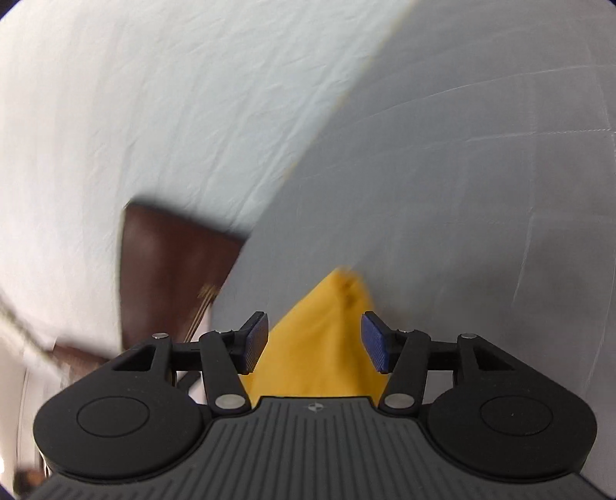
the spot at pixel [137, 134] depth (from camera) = 34.3 centimetres
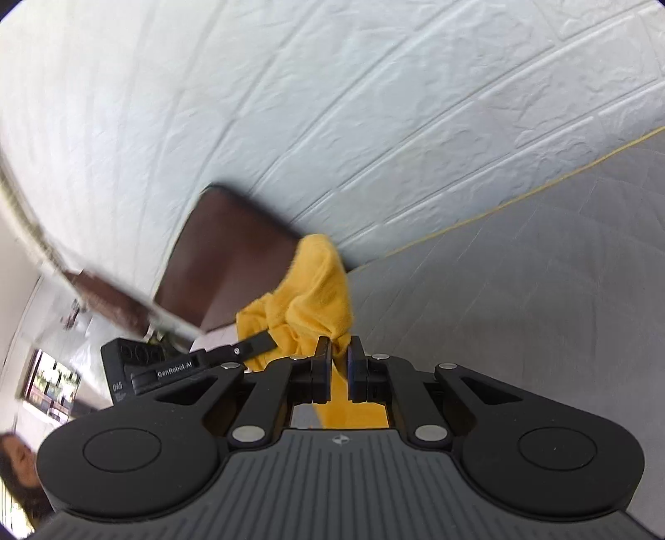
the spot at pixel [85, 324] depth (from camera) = 118.0 centimetres
